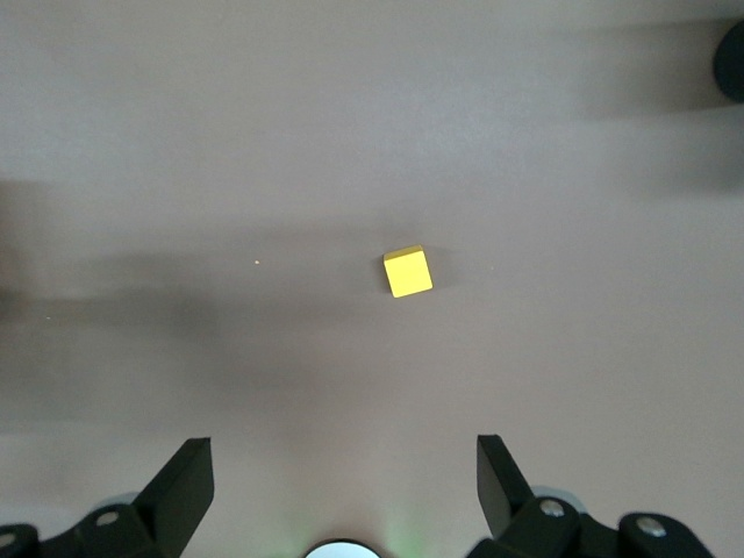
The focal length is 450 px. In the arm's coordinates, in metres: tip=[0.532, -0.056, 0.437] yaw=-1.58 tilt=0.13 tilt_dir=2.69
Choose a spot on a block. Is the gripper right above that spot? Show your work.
Block: at (407, 267)
Going straight down, the gripper lands at: (381, 250)
Gap right in the image ≈ 0.032 m
Gap up in the image ≈ -0.014 m
Image right, in the arm's axes = (cos(yaw), sin(yaw)) = (cos(-1.58), sin(-1.58)) = (-0.009, -1.000)
Image up, in the arm's axes = (-sin(yaw), cos(yaw)) = (1.000, -0.009)
Move = gap right × image right + gap up × image up = 0.032 × (-0.009, -1.000) + (-0.014) × (1.000, -0.009) = (-0.014, -0.032) m
Target = tip + move = (0.532, -0.056) + (-0.014, -0.032) = (0.518, -0.088) m
Length of the move = √((-0.014)² + (-0.032)²) = 0.035 m
Lined up (within 0.02 m)? 0.035 ≥ 0.02, so no
